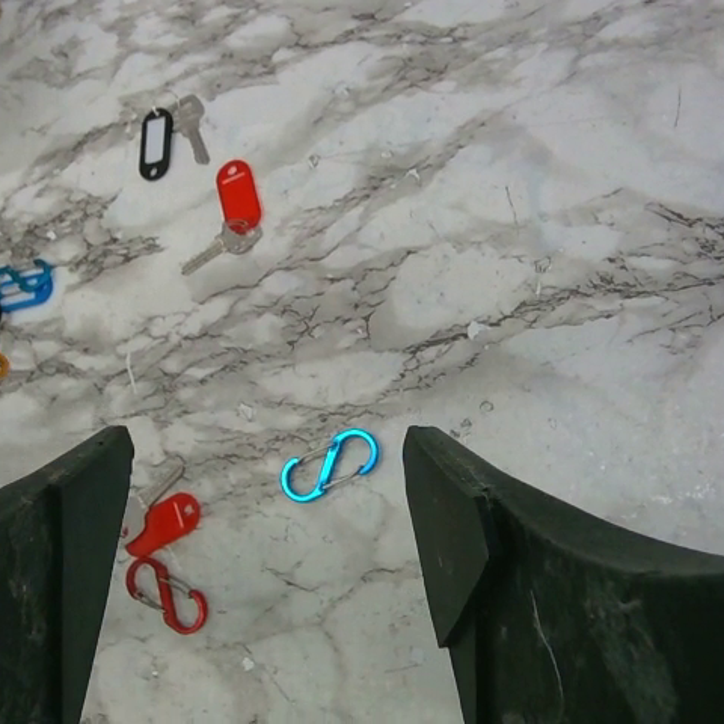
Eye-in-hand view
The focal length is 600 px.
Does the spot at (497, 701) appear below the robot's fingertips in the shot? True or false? true
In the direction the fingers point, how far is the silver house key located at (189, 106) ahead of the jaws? about 28.4 centimeters
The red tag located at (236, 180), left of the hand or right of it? left
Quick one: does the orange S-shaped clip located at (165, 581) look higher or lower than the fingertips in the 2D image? lower
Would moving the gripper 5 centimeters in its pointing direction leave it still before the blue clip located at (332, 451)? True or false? true
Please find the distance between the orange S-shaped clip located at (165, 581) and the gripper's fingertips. about 19.2 centimeters
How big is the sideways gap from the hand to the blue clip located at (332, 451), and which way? right by 2.7 centimeters
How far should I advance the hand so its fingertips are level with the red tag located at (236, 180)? about 22.3 centimeters
